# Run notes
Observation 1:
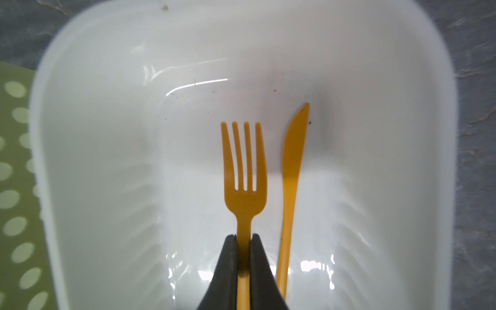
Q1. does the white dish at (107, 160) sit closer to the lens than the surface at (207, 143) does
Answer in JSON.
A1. {"answer": true}

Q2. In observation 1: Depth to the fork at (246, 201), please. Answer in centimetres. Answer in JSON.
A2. {"answer_cm": 8.7}

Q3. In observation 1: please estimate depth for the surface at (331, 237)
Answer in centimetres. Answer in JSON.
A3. {"answer_cm": 12.5}

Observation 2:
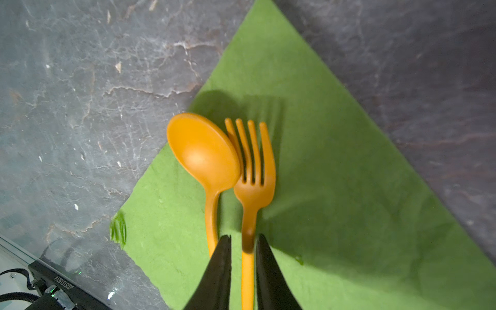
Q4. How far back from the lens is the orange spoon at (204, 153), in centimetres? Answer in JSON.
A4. {"answer_cm": 8.7}

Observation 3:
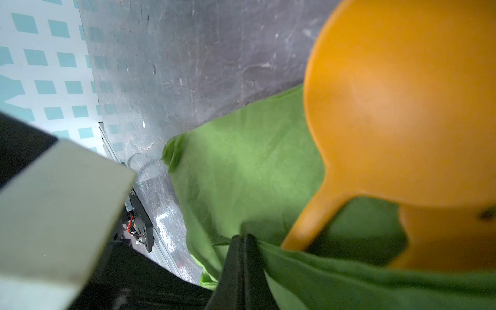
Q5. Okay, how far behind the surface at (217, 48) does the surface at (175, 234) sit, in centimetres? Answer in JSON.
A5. {"answer_cm": 11.5}

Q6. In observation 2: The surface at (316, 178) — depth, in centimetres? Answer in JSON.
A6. {"answer_cm": 8.0}

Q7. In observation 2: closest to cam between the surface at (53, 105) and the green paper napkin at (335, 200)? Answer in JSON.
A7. {"answer": "green paper napkin at (335, 200)"}

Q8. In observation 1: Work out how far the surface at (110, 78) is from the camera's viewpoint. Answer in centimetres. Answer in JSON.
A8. {"answer_cm": 8.7}

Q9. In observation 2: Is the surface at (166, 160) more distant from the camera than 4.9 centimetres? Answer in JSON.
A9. {"answer": true}

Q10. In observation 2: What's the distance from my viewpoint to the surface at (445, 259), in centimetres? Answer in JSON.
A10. {"answer_cm": 7.0}

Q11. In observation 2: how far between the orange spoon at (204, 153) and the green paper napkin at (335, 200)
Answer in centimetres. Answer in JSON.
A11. {"answer_cm": 6.5}

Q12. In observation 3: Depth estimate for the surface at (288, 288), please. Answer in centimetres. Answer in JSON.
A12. {"answer_cm": 7.0}

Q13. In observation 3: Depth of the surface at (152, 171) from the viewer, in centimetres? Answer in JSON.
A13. {"answer_cm": 20.9}

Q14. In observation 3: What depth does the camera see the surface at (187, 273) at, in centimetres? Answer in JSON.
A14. {"answer_cm": 19.7}

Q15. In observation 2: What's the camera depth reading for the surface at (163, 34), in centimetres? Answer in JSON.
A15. {"answer_cm": 8.9}

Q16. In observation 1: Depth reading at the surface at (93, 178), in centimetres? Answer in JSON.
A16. {"answer_cm": 9.4}

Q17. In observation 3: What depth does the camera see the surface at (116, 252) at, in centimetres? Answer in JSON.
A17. {"answer_cm": 9.3}

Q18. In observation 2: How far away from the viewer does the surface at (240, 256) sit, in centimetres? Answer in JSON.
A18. {"answer_cm": 11.1}

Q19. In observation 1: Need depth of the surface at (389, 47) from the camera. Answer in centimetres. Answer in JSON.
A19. {"answer_cm": 6.2}

